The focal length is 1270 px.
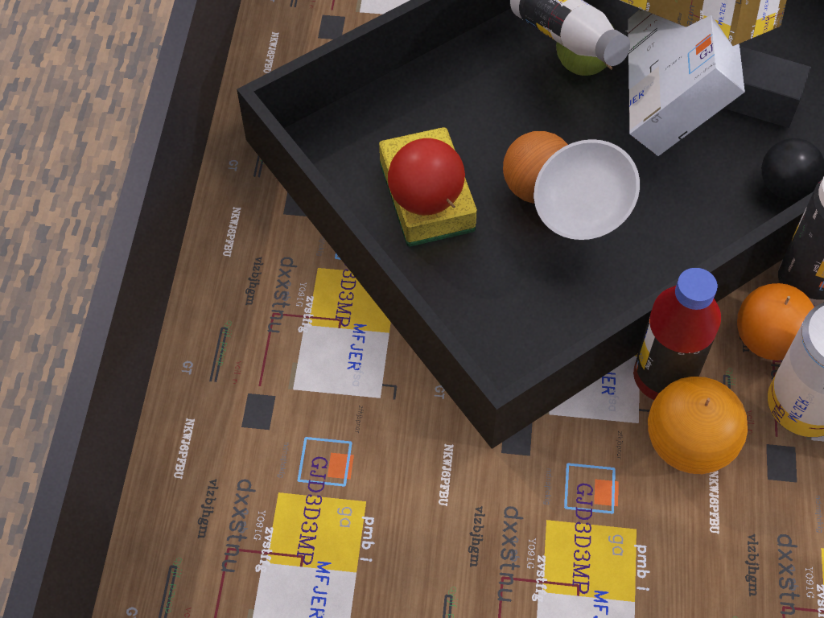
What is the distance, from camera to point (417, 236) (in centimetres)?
115.9

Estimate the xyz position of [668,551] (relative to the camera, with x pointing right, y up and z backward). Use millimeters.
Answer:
(206, -195, -1023)

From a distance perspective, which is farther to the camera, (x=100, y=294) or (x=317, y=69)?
(x=317, y=69)

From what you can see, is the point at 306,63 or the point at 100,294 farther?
the point at 306,63

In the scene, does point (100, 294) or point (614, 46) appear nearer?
point (100, 294)

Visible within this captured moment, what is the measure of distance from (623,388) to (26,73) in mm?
1339

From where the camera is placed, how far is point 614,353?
1.077 metres

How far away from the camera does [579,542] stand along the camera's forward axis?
1.027 m

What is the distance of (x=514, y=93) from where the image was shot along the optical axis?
1263 mm

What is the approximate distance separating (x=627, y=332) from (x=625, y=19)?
1.346 ft

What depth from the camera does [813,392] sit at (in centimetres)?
101.0

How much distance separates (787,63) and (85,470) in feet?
2.475

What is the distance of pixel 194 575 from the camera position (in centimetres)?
101.4

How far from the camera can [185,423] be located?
3.550ft

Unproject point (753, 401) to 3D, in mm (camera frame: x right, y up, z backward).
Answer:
(293, -80, -1092)

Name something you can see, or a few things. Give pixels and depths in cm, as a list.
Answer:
- box (677, 77): 114.2 cm
- bowl (587, 189): 113.3 cm

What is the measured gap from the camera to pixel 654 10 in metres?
1.197

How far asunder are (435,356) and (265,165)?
0.283 meters
